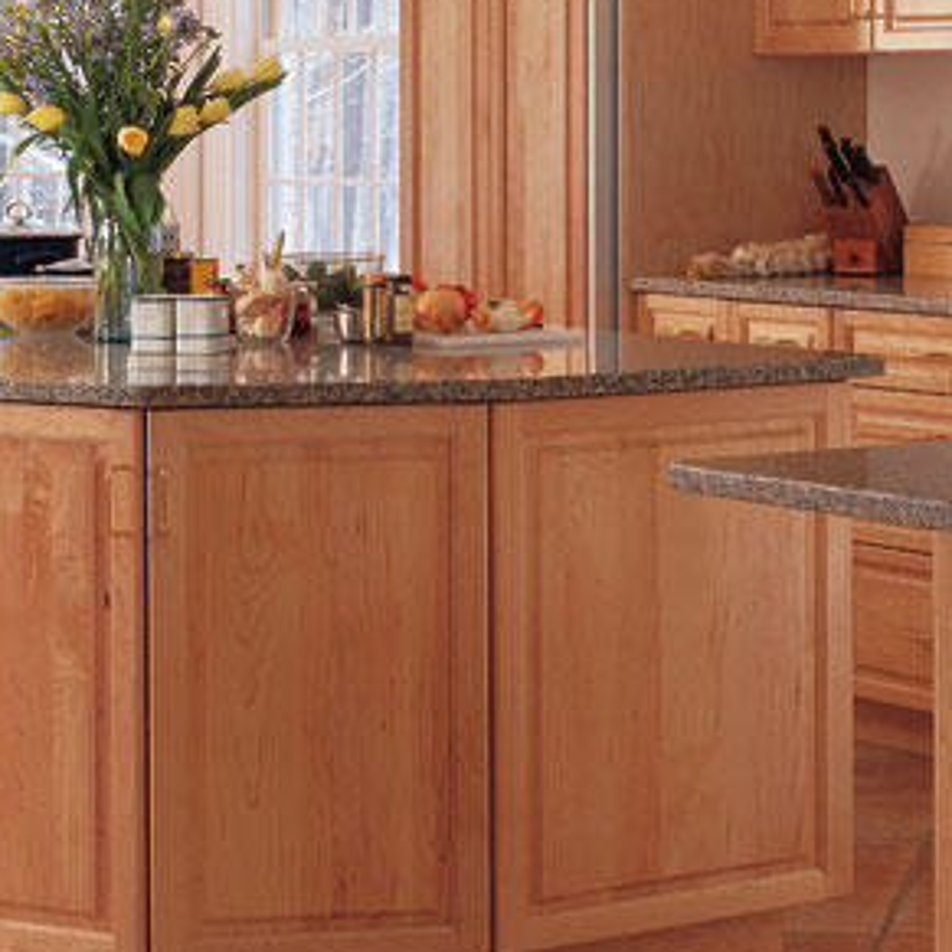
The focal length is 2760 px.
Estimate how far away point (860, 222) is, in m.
6.56
